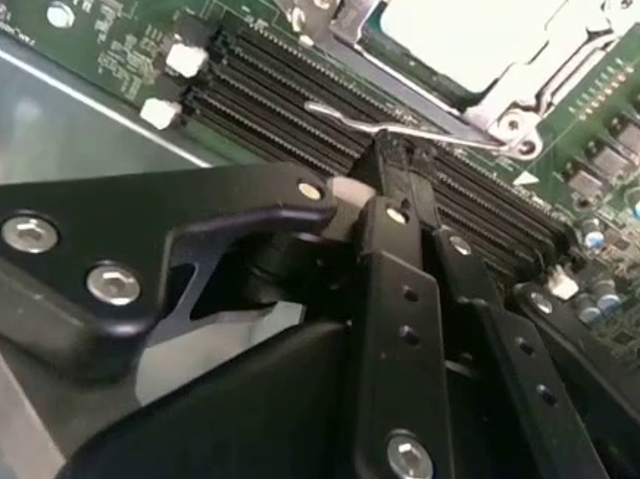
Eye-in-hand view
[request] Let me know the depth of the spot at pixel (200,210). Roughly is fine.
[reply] 9 cm
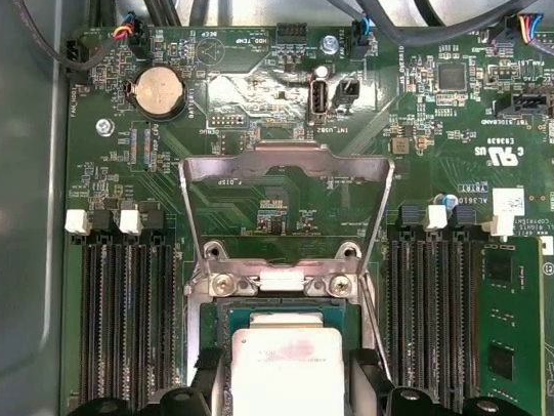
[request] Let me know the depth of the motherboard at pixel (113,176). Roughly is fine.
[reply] 17 cm
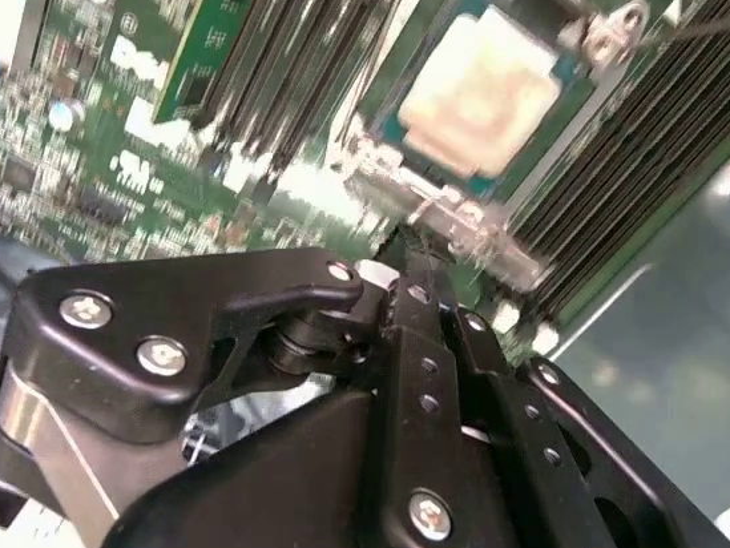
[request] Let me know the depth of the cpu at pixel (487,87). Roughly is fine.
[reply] 17 cm
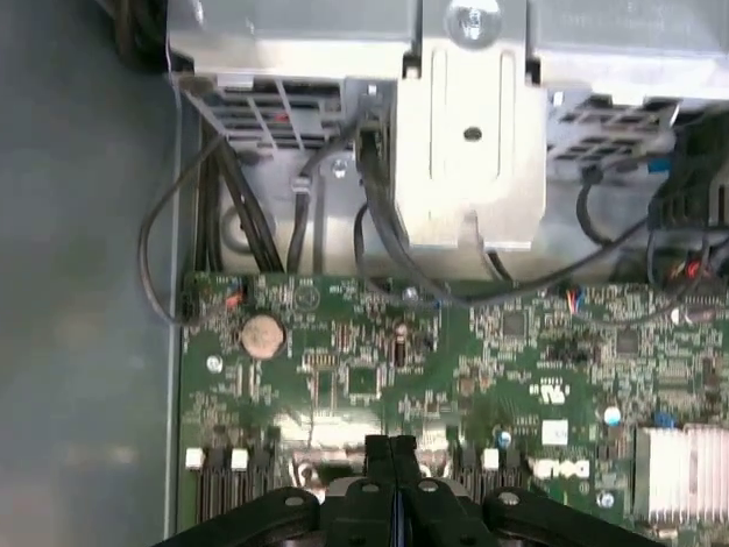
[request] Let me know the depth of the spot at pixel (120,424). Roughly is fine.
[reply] 17 cm
